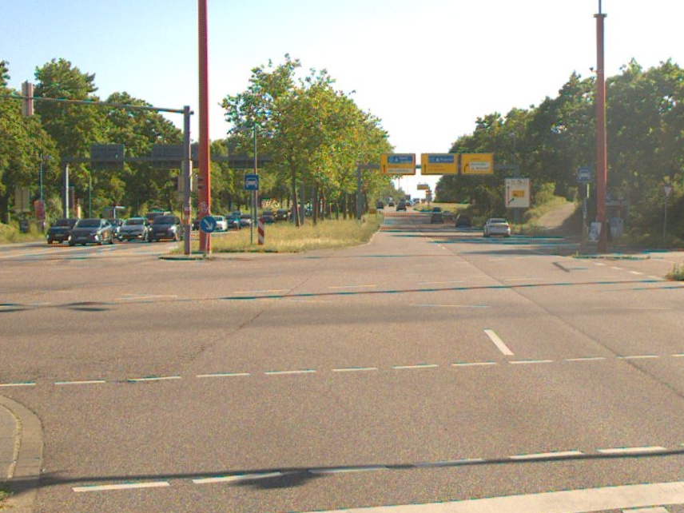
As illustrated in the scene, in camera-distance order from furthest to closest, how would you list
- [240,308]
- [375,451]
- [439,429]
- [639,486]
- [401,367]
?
[240,308] > [401,367] > [439,429] > [375,451] > [639,486]

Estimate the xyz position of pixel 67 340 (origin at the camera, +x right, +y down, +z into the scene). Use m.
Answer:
(-3.37, 0.98, 16.16)

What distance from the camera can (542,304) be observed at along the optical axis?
22813mm

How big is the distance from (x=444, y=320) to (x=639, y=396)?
26.4 ft

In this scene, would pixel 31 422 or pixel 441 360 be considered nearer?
pixel 31 422

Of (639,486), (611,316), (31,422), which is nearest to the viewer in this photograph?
(639,486)

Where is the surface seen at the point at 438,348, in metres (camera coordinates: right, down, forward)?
(1.14, 1.03, 15.21)

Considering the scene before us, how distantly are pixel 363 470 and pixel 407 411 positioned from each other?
272 cm

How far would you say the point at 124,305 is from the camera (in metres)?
22.0

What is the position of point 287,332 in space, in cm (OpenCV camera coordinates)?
(-71, 96, 1713)

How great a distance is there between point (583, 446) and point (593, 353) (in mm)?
6045

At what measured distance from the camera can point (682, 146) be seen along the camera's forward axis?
7532 centimetres

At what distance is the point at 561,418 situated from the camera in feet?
33.0

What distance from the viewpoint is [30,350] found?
1514 cm

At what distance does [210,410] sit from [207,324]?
764cm

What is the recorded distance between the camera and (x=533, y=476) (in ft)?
25.2

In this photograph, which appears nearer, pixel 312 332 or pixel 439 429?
pixel 439 429

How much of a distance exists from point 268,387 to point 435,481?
14.7ft

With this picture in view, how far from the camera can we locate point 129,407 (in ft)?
35.9

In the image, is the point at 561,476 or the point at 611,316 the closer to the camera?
the point at 561,476

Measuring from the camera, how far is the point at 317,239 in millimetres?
58853

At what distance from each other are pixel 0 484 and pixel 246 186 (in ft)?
147

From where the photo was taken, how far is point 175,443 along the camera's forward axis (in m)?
9.09
